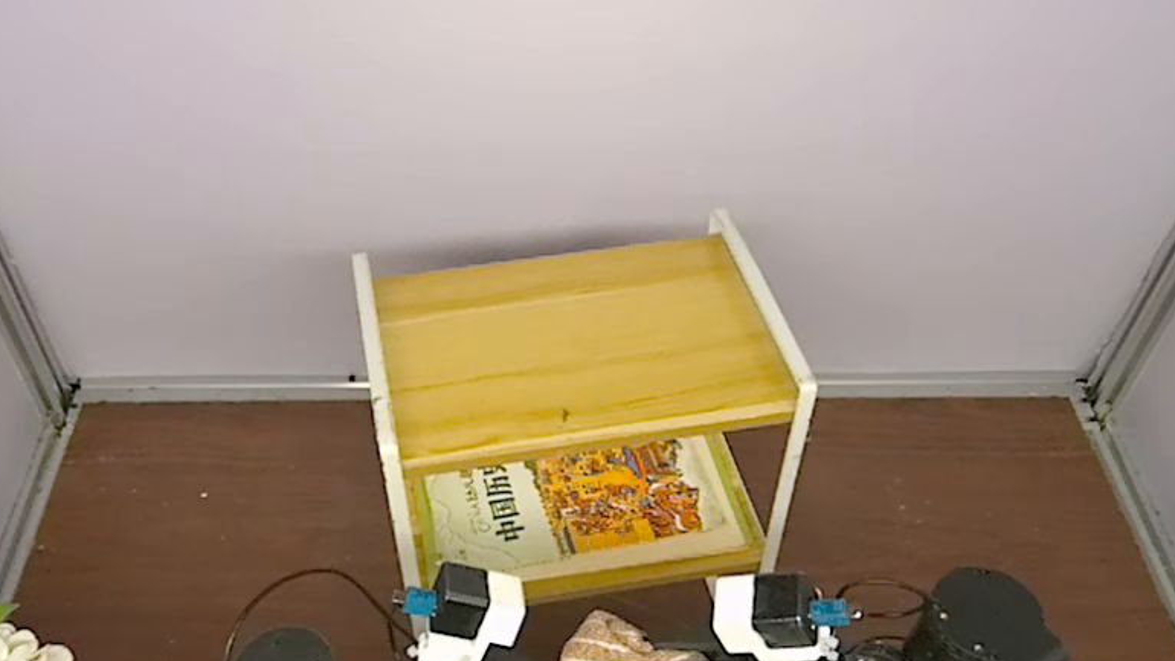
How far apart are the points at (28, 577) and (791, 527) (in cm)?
74.2
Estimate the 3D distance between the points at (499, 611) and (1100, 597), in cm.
76.7
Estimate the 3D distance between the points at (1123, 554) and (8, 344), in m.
1.196
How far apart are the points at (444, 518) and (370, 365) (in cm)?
18.9
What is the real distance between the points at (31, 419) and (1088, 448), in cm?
117.3
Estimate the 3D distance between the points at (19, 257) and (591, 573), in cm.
71.9
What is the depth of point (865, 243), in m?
1.114
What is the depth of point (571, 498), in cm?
91.6
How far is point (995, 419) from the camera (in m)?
1.230
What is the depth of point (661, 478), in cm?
92.7
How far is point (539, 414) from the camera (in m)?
0.755
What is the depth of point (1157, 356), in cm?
119.3
